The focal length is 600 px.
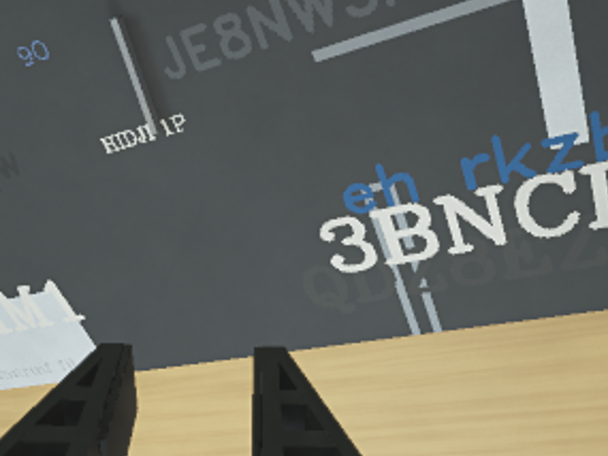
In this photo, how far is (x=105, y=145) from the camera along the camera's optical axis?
191mm

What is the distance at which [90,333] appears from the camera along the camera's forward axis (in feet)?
0.802

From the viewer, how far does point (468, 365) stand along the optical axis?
22.3cm

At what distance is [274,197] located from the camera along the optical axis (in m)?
0.193

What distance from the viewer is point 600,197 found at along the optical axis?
17.7cm

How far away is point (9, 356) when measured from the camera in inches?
10.32

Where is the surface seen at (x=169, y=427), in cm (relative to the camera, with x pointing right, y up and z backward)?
(-6.2, -9.0, -27.2)

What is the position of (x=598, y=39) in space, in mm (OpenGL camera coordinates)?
(73, 47, -153)

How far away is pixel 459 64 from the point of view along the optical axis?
0.528 ft

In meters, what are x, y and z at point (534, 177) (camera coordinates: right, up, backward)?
(0.066, 0.015, -0.177)

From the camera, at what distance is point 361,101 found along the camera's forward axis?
0.170m

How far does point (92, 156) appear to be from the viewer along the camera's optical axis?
194 mm
